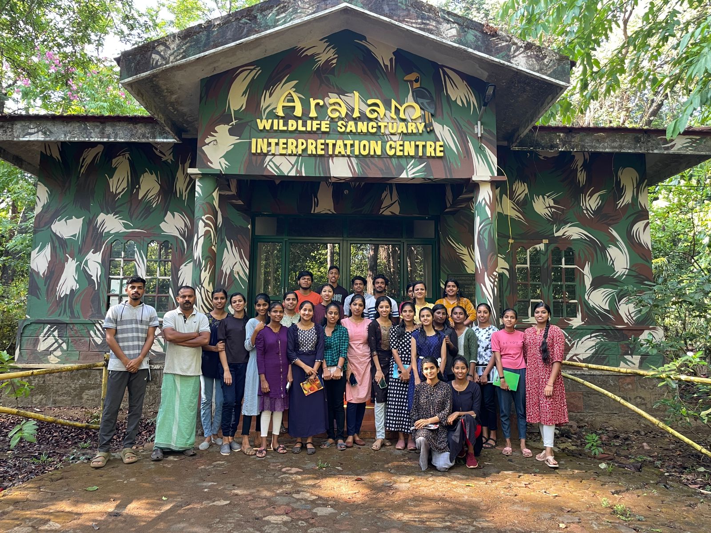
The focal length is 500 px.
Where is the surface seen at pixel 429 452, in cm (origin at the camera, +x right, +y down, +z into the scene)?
(73, 183, 491)

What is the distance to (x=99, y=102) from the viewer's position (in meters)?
12.9

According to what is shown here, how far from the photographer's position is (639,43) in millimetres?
7348

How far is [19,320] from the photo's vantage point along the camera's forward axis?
25.0 feet

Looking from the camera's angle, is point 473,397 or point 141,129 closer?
point 473,397

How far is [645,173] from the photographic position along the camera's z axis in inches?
320

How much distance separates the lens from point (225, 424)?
520 cm

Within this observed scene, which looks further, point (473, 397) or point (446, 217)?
point (446, 217)

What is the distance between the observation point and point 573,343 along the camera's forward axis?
7.80m

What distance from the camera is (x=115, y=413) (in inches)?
189

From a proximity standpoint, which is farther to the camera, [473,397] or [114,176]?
[114,176]

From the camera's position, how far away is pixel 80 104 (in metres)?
13.1

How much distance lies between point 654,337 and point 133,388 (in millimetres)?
7380

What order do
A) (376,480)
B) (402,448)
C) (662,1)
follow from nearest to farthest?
(376,480), (402,448), (662,1)

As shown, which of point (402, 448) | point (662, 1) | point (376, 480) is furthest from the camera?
point (662, 1)

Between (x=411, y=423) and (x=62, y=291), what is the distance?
588 centimetres

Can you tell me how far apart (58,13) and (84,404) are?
796 centimetres

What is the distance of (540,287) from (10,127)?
823 centimetres

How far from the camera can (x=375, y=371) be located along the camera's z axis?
17.9 ft

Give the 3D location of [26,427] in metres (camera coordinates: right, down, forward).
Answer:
(-2.45, 1.20, 3.71)

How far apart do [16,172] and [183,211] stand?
546cm

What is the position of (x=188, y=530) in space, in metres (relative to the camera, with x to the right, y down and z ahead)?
(-1.13, 1.78, 3.35)

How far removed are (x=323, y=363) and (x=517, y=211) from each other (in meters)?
4.52
